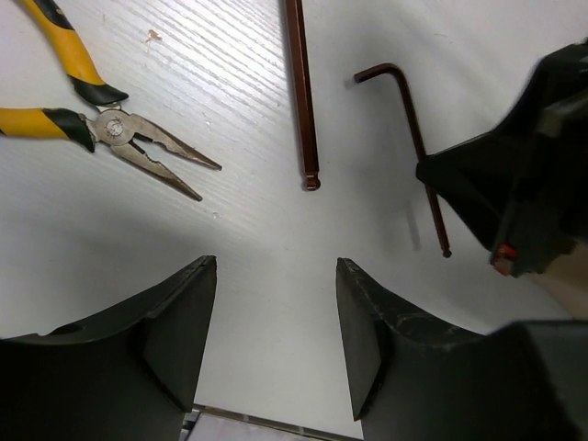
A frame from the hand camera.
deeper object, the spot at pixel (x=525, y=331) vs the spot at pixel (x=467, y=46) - the spot at pixel (x=467, y=46)
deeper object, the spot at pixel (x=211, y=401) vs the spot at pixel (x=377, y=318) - the spot at pixel (x=211, y=401)
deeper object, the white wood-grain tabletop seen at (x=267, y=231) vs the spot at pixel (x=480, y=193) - the white wood-grain tabletop seen at (x=267, y=231)
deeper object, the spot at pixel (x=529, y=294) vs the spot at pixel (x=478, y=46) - the spot at pixel (x=529, y=294)
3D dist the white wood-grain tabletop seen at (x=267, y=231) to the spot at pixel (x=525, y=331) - 211 mm
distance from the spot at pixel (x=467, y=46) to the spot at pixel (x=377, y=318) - 247 mm
